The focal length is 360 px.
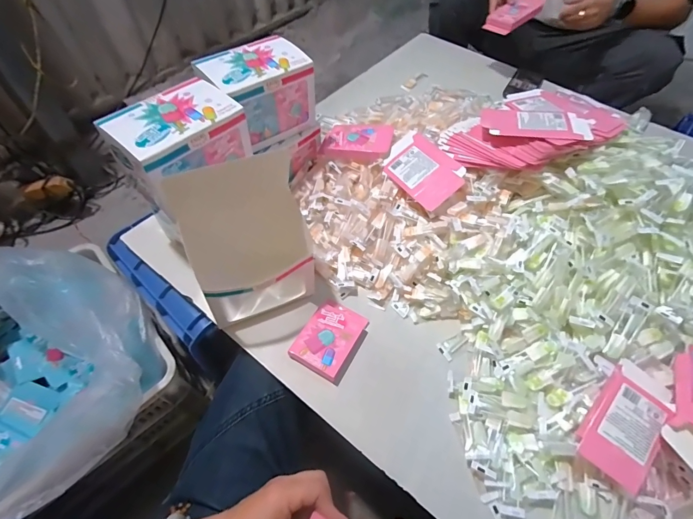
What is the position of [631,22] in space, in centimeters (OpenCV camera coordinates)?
(83.6, -69.5, 105.1)

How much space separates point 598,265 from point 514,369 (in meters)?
0.208

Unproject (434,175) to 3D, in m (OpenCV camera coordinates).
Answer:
(0.156, -0.150, 0.640)

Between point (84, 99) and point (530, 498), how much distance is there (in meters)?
1.474

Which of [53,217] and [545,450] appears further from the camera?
[53,217]

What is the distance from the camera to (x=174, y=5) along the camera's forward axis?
134.3 cm

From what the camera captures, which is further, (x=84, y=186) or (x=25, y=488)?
(x=84, y=186)

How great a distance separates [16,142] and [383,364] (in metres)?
1.199

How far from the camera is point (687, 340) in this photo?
52.7cm

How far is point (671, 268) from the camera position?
0.543 meters

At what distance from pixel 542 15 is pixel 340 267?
4.125ft

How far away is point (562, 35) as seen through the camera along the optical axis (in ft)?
3.777

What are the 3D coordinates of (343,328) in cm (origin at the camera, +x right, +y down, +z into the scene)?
(-0.5, 11.1, 57.5)

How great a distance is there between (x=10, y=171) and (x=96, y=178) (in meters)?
0.213

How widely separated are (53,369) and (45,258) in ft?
0.730

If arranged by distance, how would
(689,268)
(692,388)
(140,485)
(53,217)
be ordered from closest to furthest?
(692,388)
(689,268)
(140,485)
(53,217)

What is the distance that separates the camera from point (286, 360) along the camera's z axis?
56.5 centimetres

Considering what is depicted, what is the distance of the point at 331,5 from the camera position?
202.8 cm

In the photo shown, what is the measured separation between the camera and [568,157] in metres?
0.632

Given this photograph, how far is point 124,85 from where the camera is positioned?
4.295 feet

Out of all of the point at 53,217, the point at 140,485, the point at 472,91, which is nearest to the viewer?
the point at 140,485

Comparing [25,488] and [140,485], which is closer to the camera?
[25,488]

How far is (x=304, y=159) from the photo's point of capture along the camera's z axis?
740 mm
